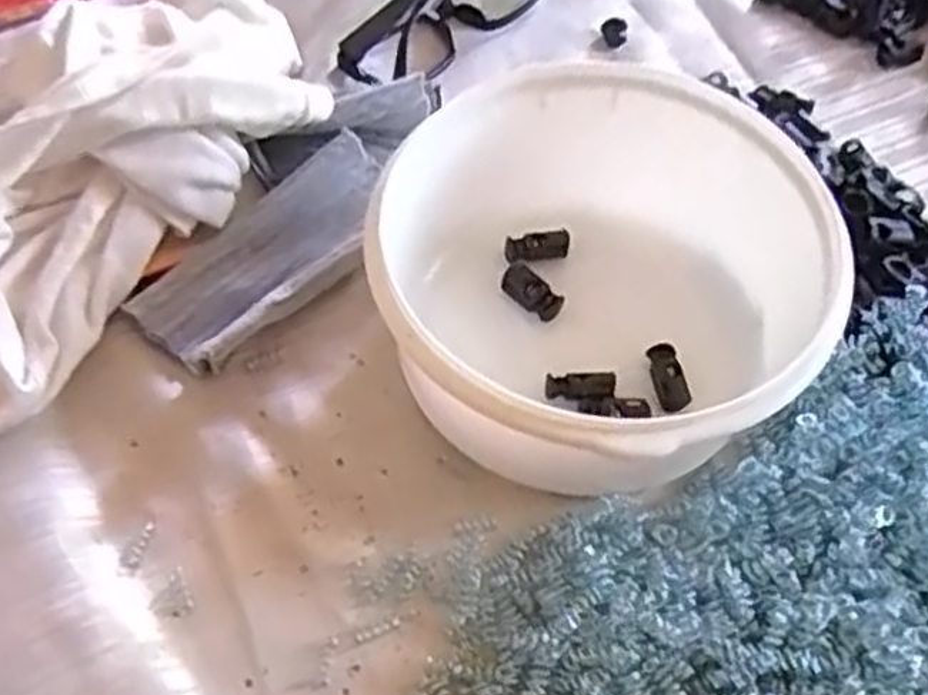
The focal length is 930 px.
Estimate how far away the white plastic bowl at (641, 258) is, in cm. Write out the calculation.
Opposite edges: (365, 276), (855, 276)
Real size ~ 18.3 cm
Apparent size = 855 - 365 = 490 px
Depth = focal length * real size / apparent size = 930 * 18.3 / 490 = 34.7 cm
